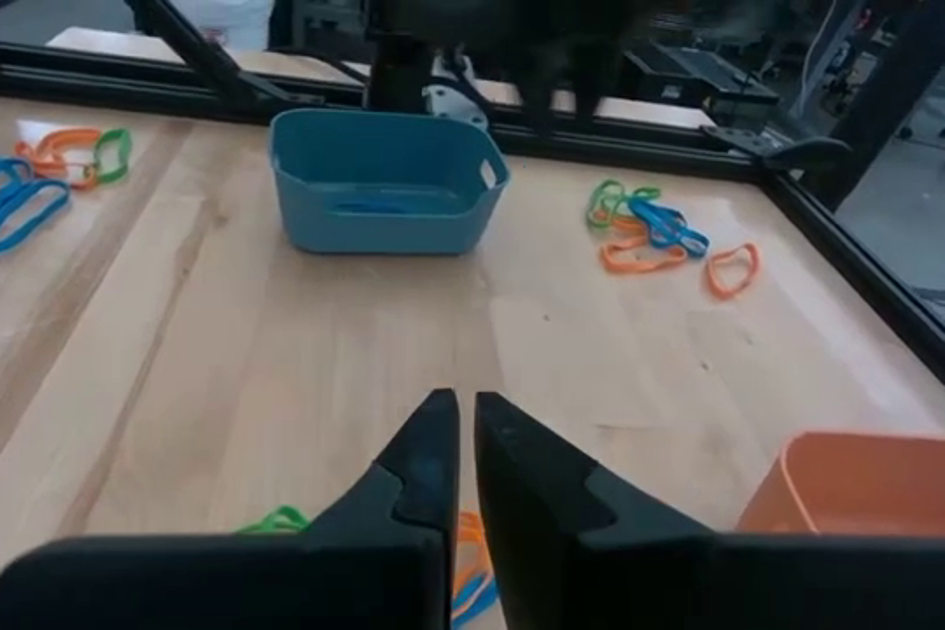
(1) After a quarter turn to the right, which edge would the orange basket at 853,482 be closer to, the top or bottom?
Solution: bottom
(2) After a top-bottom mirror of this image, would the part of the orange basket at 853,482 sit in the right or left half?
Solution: right
